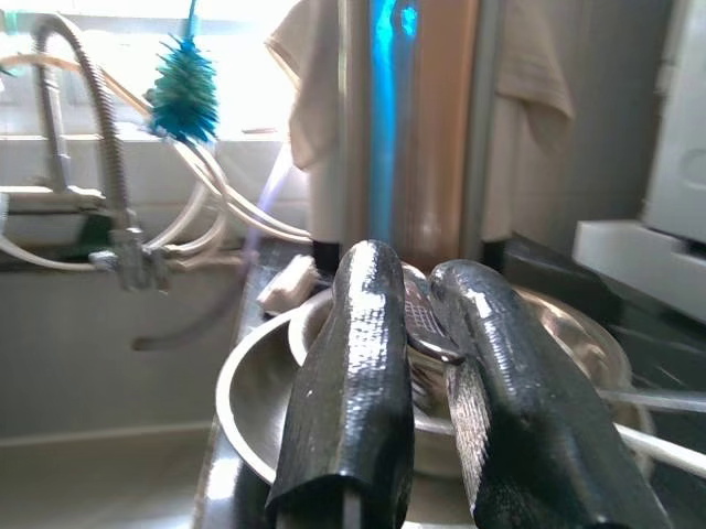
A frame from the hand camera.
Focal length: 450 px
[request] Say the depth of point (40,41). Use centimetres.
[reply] Roughly 43.0 cm.
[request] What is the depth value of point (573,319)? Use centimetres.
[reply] Roughly 21.8 cm.
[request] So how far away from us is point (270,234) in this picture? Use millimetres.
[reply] Roughly 471 mm.
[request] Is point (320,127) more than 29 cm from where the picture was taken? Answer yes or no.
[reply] Yes.
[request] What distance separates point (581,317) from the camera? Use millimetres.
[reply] Roughly 216 mm.
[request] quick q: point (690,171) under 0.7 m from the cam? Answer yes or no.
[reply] Yes.
